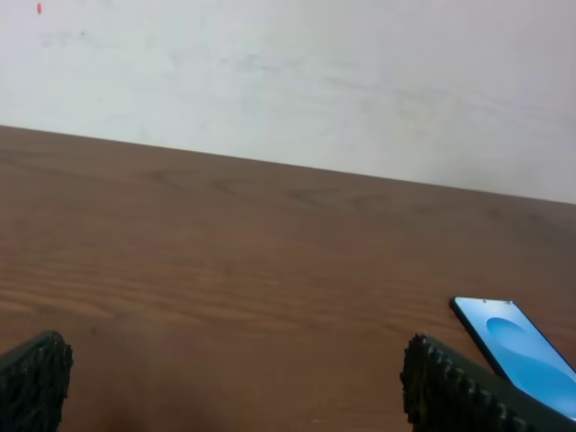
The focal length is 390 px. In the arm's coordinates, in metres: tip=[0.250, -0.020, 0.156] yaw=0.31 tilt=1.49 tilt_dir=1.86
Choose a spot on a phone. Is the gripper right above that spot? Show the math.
Phone: at (527, 361)
Spot straight below the gripper: below the image
Gap right in the image ≈ 0.288 m
Gap up in the image ≈ 0.161 m
Image right, in the arm's axes = (cos(yaw), sin(yaw)) = (cos(0.31), sin(0.31)) = (0.952, 0.305)
Image up, in the arm's axes = (-sin(yaw), cos(yaw)) = (-0.305, 0.952)
Move = gap right × image right + gap up × image up = 0.288 × (0.952, 0.305) + 0.161 × (-0.305, 0.952) = (0.225, 0.241) m
Target = tip + move = (0.250, -0.020) + (0.225, 0.241) = (0.475, 0.221) m
Distance to move = √(0.225² + 0.241²) = 0.330 m
Lined up (within 0.02 m)? 0.330 ≥ 0.02, so no
